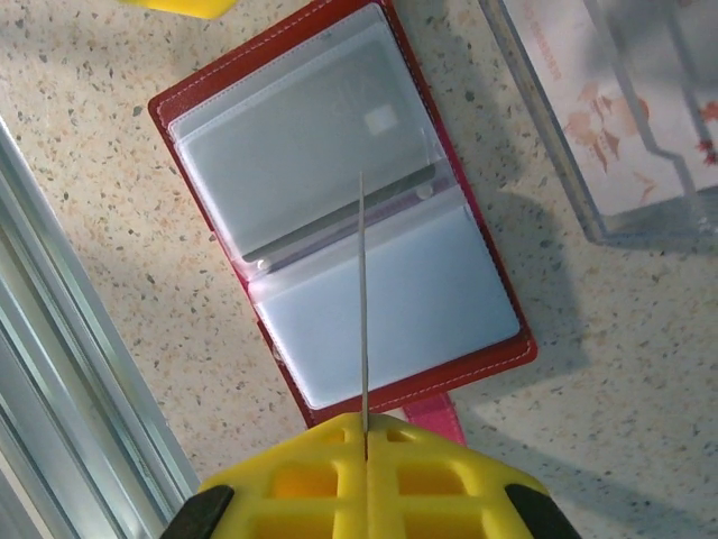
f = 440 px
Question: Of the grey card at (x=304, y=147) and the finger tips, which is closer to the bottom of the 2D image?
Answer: The finger tips.

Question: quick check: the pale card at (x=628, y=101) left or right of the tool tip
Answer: Right.

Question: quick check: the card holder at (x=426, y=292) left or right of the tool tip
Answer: Right.

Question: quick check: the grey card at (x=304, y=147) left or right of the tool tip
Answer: Left.

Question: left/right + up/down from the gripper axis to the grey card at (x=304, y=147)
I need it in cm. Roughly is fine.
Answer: 2 centimeters left, 4 centimeters up.

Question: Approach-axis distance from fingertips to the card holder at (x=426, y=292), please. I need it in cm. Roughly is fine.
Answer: 8 centimeters.

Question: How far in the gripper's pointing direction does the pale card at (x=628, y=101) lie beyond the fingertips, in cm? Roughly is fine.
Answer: 7 centimeters.

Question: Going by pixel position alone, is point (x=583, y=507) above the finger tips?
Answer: No.

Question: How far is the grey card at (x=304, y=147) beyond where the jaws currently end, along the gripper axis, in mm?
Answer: 102 millimeters.

